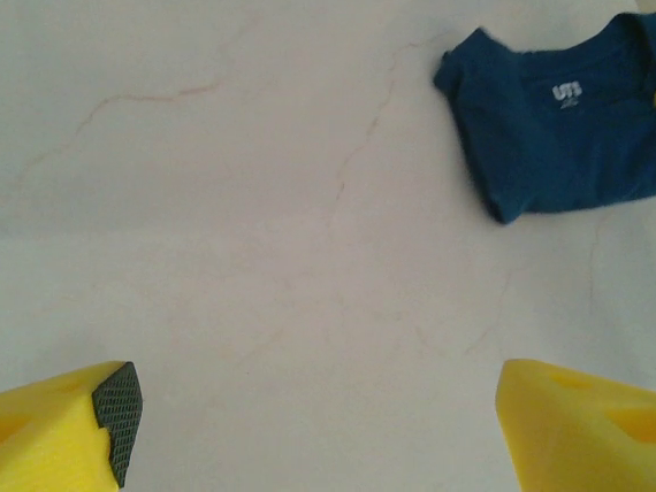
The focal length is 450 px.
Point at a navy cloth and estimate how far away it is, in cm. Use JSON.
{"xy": [564, 132], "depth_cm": 37.2}
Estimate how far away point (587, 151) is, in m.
0.370
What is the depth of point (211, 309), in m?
0.251
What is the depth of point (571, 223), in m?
0.423
